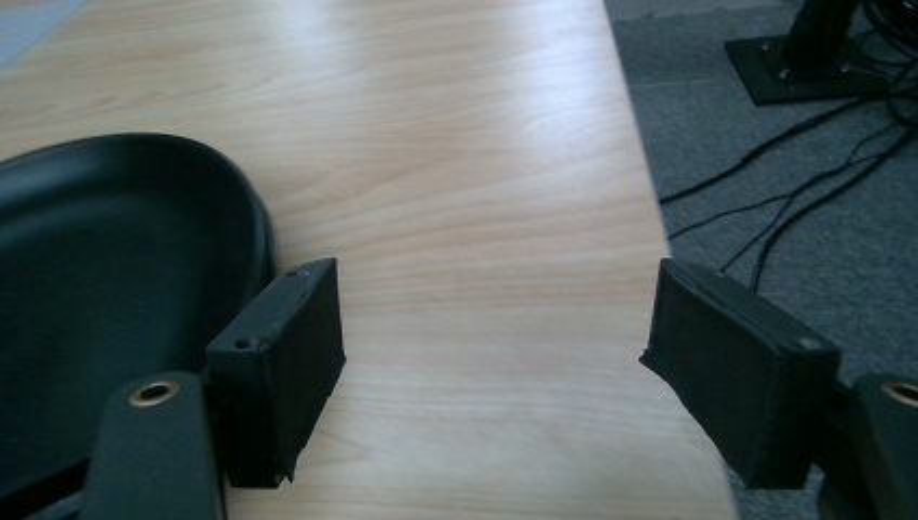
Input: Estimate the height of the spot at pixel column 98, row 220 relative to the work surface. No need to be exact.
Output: It's 16 mm up.
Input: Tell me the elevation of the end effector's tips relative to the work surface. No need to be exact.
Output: The tips are 51 mm up.
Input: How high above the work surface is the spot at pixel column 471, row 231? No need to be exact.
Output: Its height is 0 mm.
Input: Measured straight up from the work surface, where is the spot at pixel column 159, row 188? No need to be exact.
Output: It's 21 mm up.
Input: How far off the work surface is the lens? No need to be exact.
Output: The camera is at 144 mm.
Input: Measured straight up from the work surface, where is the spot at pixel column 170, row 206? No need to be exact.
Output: It's 17 mm up.
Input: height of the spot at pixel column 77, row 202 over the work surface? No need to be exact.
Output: Its height is 21 mm.
